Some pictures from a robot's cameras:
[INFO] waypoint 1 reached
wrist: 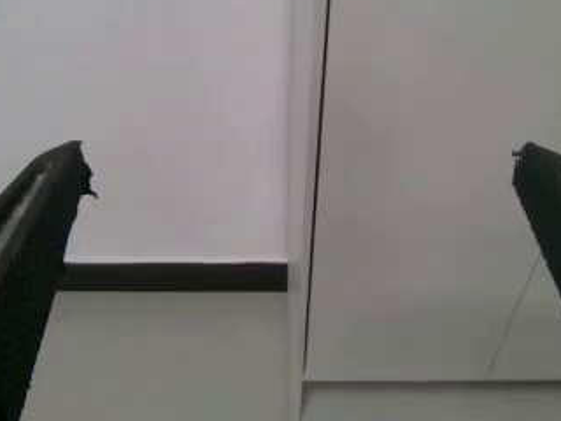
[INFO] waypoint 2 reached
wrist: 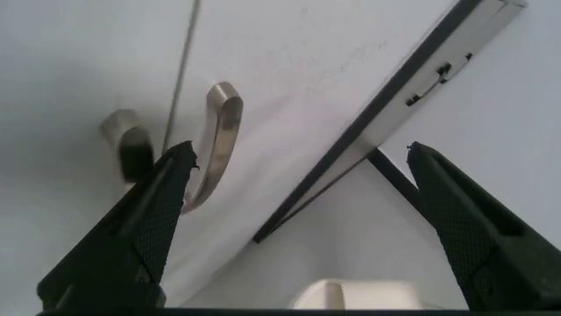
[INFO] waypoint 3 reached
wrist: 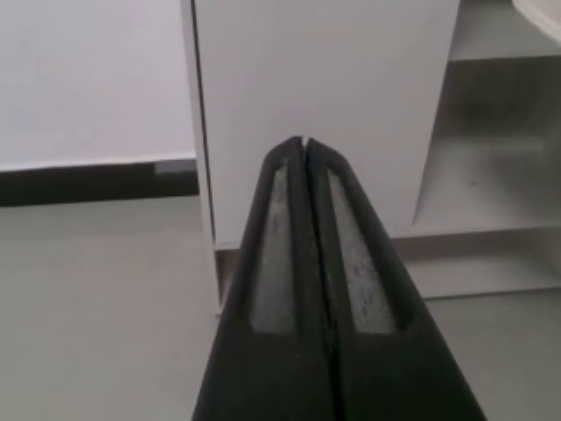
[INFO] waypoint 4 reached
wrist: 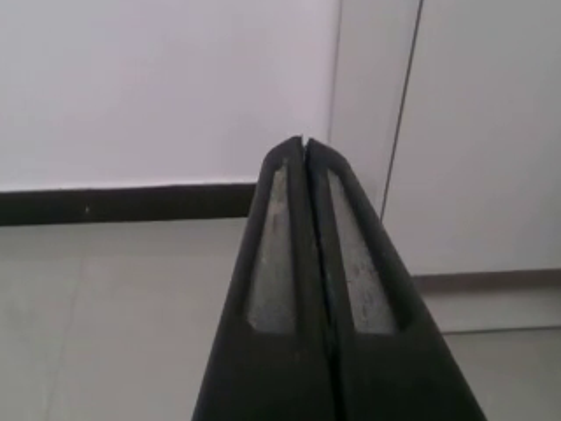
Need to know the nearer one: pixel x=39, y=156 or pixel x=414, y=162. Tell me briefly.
Should be pixel x=414, y=162.
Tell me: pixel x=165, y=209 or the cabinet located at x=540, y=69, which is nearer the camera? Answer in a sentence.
The cabinet located at x=540, y=69 is nearer the lens.
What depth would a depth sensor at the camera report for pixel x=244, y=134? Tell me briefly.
Somewhere near 80.3 cm.
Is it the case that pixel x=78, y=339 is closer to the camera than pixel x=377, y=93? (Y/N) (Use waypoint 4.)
N
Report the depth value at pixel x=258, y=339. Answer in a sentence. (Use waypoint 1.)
It's about 89.6 cm away.
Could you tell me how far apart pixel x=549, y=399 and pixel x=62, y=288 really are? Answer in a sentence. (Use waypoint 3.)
They're about 61.7 cm apart.
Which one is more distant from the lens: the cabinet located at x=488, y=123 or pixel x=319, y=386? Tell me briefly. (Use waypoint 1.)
Probably pixel x=319, y=386.
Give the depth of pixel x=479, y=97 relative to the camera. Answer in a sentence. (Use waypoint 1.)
Its depth is about 44.9 cm.
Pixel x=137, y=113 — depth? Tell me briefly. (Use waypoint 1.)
Estimated at 73.3 cm.
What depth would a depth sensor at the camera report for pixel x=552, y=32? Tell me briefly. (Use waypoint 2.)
About 70.6 cm.
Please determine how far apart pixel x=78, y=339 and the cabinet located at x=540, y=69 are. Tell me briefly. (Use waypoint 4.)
Close to 61.6 cm.
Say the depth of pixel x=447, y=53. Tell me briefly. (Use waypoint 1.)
Somewhere near 42.2 cm.
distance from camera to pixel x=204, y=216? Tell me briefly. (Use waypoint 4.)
Approximately 87.5 cm.
